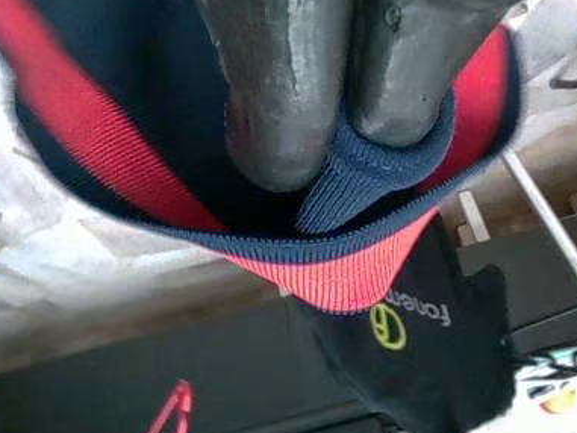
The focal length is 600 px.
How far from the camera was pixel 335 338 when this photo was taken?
2.575 feet

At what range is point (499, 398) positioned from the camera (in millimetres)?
888

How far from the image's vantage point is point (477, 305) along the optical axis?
94.0 cm

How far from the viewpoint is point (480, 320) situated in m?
0.929

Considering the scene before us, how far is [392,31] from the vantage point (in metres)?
0.071

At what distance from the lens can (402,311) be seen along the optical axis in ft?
2.830

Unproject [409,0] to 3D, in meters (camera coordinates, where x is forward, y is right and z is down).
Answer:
(0.072, 0.015, -0.026)

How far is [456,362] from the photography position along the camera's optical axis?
2.875ft

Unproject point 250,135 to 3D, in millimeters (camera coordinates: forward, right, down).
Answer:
(77, -5, -10)

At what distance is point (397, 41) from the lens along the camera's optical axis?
0.070 meters

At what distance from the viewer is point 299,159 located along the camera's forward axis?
80 millimetres

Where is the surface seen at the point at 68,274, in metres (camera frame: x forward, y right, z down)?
(1.754, -0.625, 0.166)
